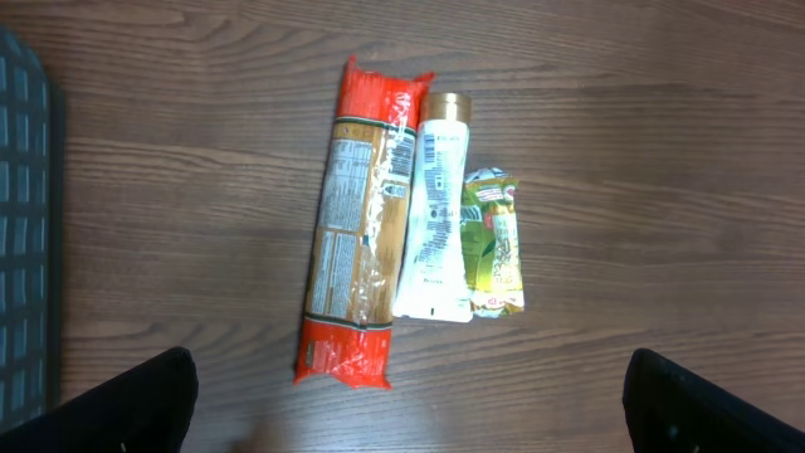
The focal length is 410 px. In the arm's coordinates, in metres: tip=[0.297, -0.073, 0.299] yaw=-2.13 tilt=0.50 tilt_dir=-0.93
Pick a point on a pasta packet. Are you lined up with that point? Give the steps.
Pasta packet: pixel (359, 240)
Spot straight below the gripper: (340, 268)
Gap right in the image ≈ 0.016 m
Gap up in the image ≈ 0.024 m
Image right, in the arm's axes = (cos(yaw), sin(yaw)) = (cos(-2.13), sin(-2.13)) = (-0.531, -0.848)
Image up, in the arm's axes = (-sin(yaw), cos(yaw)) = (0.848, -0.531)
Move = gap right × image right + gap up × image up = 0.016 × (-0.531, -0.848) + 0.024 × (0.848, -0.531) = (0.012, -0.026) m
New position = tip + move = (0.297, -0.073) + (0.012, -0.026) = (0.309, -0.099) m
Length of the move = √(0.012² + (-0.026)²) = 0.029 m
Lined up (within 0.02 m)? 0.029 ≥ 0.02, so no
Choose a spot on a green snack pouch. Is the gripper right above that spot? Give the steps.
Green snack pouch: pixel (491, 246)
Spot straight below the gripper: (340, 268)
Gap right in the image ≈ 0.135 m
Gap up in the image ≈ 0.021 m
Image right, in the arm's axes = (cos(yaw), sin(yaw)) = (cos(-2.13), sin(-2.13)) = (-0.531, -0.848)
Image up, in the arm's axes = (-sin(yaw), cos(yaw)) = (0.848, -0.531)
Move = gap right × image right + gap up × image up = 0.135 × (-0.531, -0.848) + 0.021 × (0.848, -0.531) = (-0.054, -0.126) m
New position = tip + move = (0.297, -0.073) + (-0.054, -0.126) = (0.243, -0.199) m
Length of the move = √((-0.054)² + (-0.126)²) = 0.137 m
Lined up (within 0.02 m)? 0.137 ≥ 0.02, so no
